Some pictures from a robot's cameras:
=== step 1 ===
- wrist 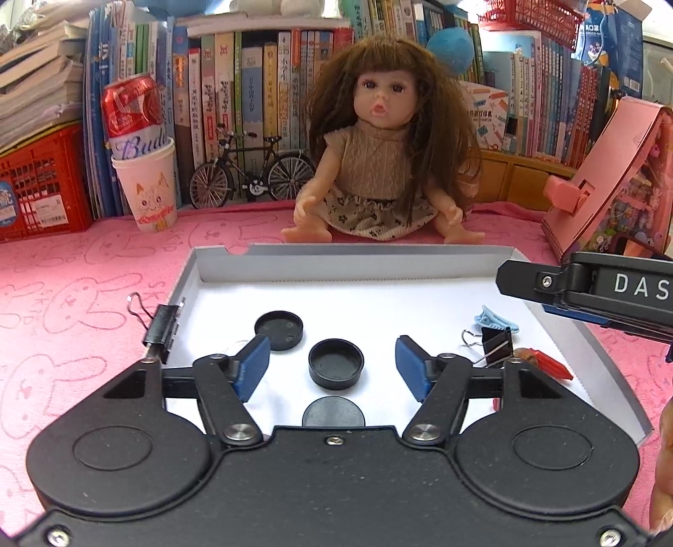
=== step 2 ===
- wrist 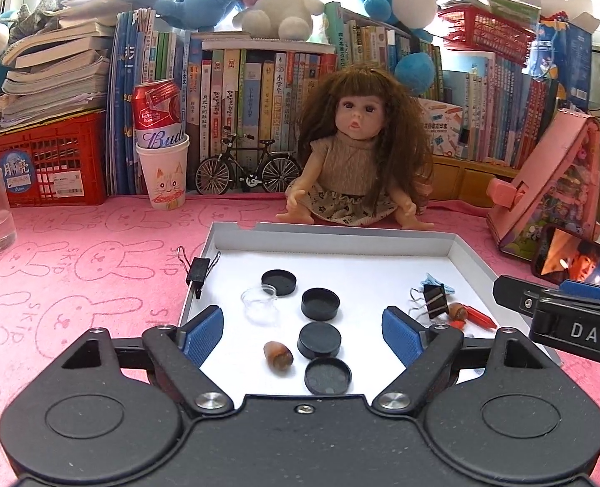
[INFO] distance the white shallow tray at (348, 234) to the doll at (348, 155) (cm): 13
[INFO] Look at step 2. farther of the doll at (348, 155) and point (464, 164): point (464, 164)
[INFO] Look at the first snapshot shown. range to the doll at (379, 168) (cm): 33
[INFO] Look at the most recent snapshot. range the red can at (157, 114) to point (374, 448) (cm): 41
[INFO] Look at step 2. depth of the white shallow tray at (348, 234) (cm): 35
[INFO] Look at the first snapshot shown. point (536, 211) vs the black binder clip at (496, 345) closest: black binder clip at (496, 345)
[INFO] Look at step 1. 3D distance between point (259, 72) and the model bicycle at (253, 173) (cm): 14
